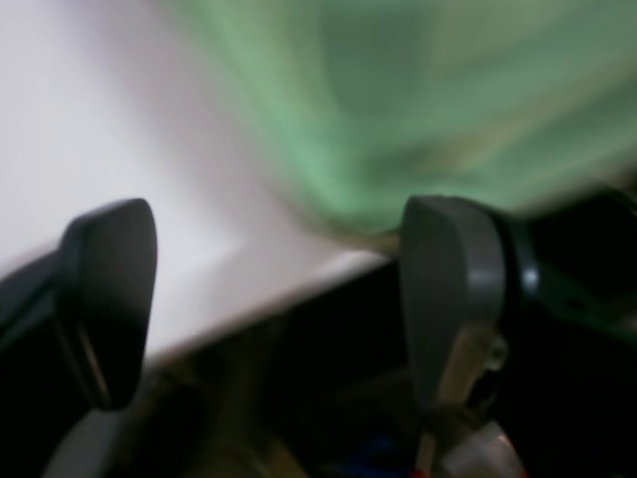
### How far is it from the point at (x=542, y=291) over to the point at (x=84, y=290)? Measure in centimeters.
7.2 centimetres

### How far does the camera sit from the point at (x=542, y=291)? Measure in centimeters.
7.6 centimetres

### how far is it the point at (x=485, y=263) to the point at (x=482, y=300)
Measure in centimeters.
0.6 centimetres

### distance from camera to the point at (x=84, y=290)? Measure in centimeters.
7.8 centimetres

